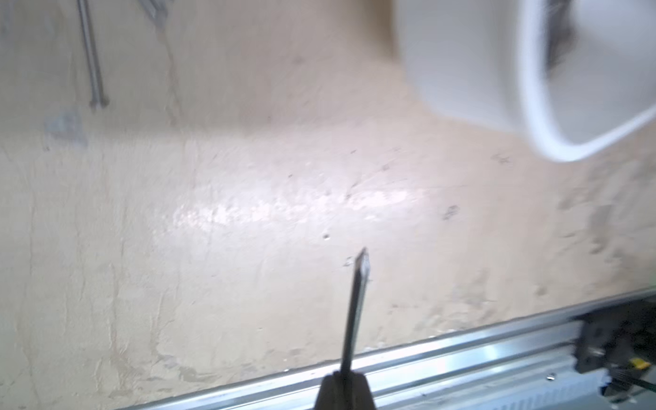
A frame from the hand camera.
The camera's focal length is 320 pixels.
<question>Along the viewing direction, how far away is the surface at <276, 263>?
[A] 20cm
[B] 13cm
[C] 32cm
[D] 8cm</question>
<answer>A</answer>
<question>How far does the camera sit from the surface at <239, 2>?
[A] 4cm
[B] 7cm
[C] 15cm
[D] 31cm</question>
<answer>C</answer>
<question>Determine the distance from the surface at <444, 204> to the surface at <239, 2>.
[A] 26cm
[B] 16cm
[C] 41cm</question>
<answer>B</answer>
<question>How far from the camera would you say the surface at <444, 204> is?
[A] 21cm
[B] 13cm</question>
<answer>A</answer>
